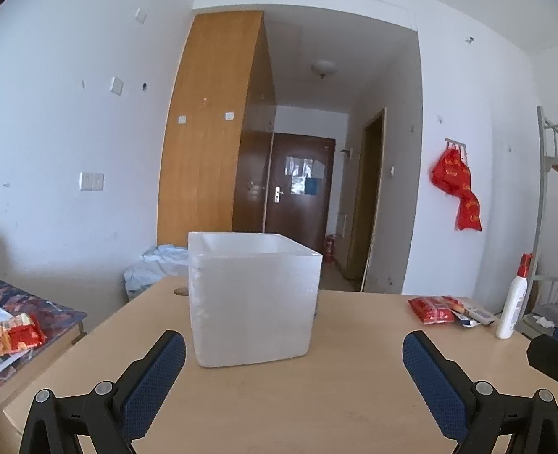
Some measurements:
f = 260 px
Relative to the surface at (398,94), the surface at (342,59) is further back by 34.1 centimetres.
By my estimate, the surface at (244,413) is 23.1 centimetres from the camera.
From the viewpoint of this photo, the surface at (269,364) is 33.2 centimetres away.
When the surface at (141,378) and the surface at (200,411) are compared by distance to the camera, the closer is the surface at (141,378).
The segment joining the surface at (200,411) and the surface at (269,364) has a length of 13.2 centimetres.
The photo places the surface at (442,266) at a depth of 164.6 centimetres.
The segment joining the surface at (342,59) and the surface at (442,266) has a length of 225.8 centimetres.
